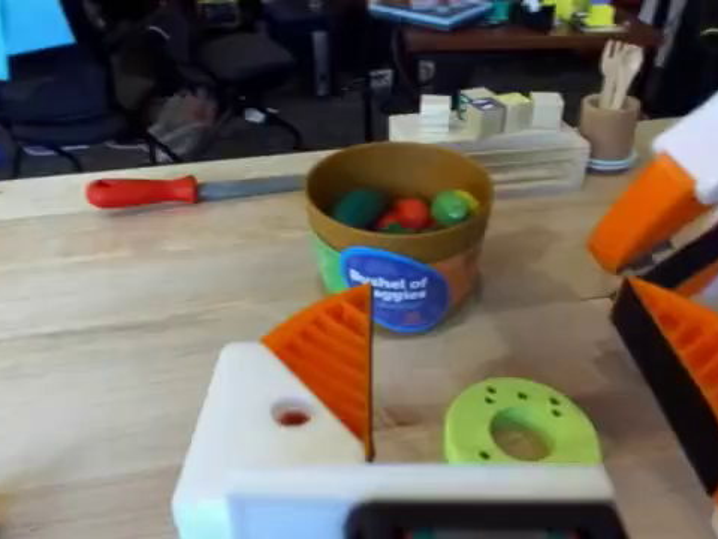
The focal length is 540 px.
Which is farther out, the spot at pixel column 42, row 50 or the bucket at column 401, row 288? Tell me briefly.
The spot at pixel column 42, row 50 lies farther out.

Is the camera more than 9 inches away from the spot at pixel column 439, row 204? True or false?
True.

What's farther from the viewpoint: the spot at pixel column 39, row 244 or the spot at pixel column 148, row 83? Tell me briefly.
The spot at pixel column 148, row 83 is the farther one.

How far is it from the bucket at column 401, row 288 over to the spot at pixel column 642, row 255 (inches)? Tell me briefly.
Looks like 6.1 inches.

Please report the distance between the lens and the spot at pixel column 658, row 436. [inches] Tell me briefly.
Depth: 13.2 inches.

